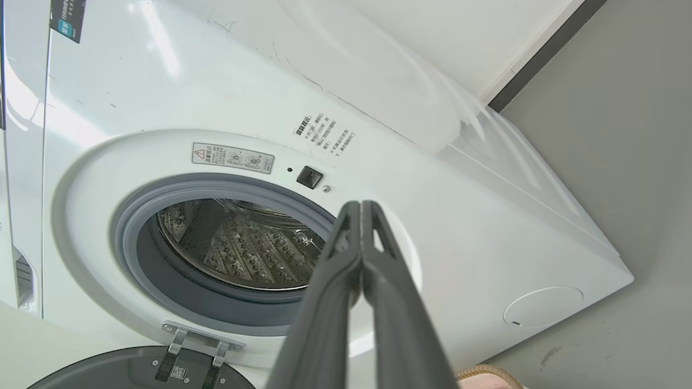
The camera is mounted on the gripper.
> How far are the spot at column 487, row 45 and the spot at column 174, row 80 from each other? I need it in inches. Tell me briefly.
Looks like 30.3 in.
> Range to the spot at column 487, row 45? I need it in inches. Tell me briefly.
About 30.9 in.
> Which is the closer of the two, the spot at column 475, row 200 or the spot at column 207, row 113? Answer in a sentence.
Pretty sure it's the spot at column 207, row 113.
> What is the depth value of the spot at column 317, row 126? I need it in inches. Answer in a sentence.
The depth is 11.4 in.
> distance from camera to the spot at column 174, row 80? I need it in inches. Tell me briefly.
Approximately 10.5 in.
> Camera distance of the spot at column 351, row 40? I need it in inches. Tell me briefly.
Looks like 17.9 in.
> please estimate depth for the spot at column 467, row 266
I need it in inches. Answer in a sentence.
That's 15.8 in.
